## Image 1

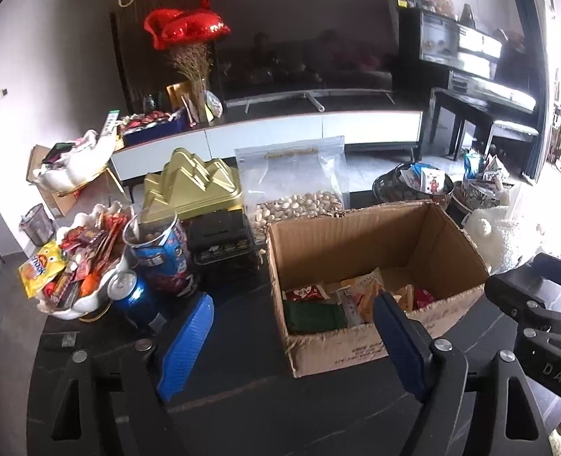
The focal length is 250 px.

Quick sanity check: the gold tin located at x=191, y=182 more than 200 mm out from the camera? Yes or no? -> yes
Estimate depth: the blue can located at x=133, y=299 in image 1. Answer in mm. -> 283 mm, roughly.
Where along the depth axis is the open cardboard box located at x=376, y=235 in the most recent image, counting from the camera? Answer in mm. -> The open cardboard box located at x=376, y=235 in the most recent image sits about 326 mm away.
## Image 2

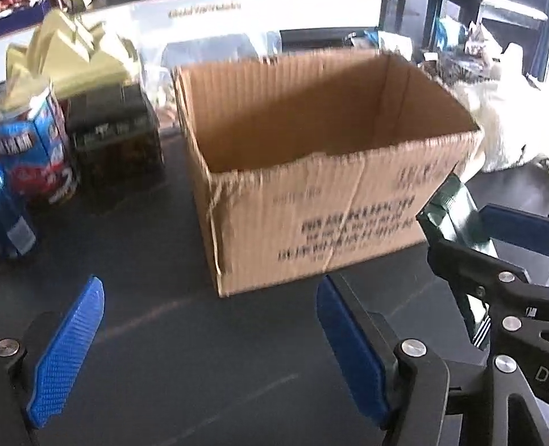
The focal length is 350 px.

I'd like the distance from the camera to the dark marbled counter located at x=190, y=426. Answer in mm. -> Around 237 mm.
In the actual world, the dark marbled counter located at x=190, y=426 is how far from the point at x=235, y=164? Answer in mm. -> Straight line: 268 mm.
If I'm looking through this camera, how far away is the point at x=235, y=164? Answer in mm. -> It's roughly 378 mm from the lens.
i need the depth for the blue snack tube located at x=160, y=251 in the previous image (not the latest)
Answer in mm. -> 324 mm.
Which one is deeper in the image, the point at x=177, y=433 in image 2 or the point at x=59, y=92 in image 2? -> I'd go with the point at x=59, y=92 in image 2.
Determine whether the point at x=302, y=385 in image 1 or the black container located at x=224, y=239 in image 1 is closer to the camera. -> the point at x=302, y=385 in image 1
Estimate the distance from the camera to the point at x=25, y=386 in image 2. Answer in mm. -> Depth: 58 mm.
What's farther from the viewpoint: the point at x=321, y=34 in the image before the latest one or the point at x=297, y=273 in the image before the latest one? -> It would be the point at x=321, y=34 in the image before the latest one.
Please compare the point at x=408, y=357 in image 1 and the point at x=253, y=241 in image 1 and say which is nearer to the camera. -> Pretty sure it's the point at x=408, y=357 in image 1.
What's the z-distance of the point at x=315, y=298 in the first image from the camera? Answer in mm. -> Depth: 350 mm.
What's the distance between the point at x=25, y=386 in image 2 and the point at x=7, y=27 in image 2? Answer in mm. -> I get 1485 mm.
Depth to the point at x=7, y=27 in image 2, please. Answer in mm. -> Around 887 mm.
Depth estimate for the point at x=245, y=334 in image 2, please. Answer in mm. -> That's 292 mm.
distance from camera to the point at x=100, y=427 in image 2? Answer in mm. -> About 224 mm.
